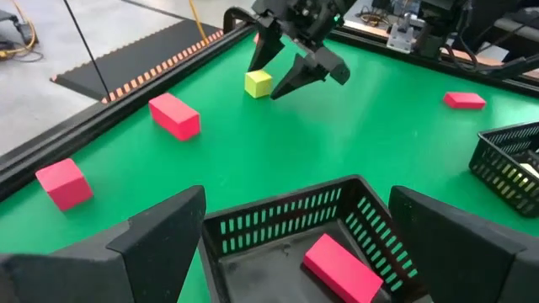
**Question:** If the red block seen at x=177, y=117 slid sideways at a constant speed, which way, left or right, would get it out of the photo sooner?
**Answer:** Left

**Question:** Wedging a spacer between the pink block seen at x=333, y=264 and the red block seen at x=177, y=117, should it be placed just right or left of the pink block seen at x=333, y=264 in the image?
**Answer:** Left

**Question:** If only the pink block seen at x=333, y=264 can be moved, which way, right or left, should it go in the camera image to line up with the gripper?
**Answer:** Left

